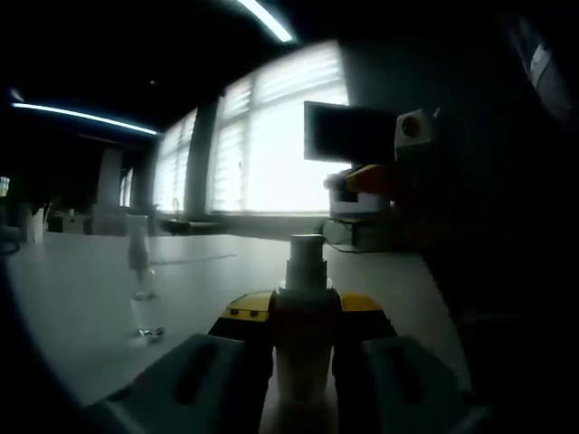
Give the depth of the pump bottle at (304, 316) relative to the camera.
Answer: 84 millimeters
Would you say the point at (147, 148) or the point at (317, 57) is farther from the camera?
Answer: the point at (147, 148)
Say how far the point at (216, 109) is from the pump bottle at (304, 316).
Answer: 2649 millimeters
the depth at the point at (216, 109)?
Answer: 2107 millimeters
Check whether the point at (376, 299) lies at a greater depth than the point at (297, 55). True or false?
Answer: false
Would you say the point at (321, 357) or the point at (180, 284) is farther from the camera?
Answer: the point at (180, 284)
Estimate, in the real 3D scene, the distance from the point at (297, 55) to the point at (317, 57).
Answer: 281 millimeters
